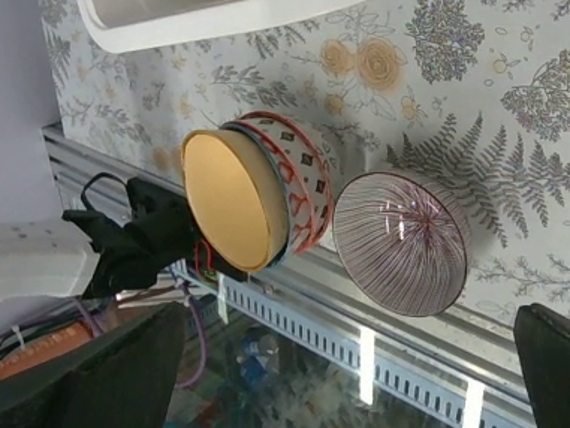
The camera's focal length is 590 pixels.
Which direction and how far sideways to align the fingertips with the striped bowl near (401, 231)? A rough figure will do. right by 4 centimeters
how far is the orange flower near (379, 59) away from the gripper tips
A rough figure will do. roughly 32 centimeters
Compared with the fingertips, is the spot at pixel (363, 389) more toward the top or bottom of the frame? bottom
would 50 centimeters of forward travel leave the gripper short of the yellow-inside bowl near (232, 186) no
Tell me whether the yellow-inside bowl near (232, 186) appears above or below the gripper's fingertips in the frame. above
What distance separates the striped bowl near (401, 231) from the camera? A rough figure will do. roughly 47 centimeters
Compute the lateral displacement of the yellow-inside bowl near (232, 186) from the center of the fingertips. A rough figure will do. left by 9 centimeters
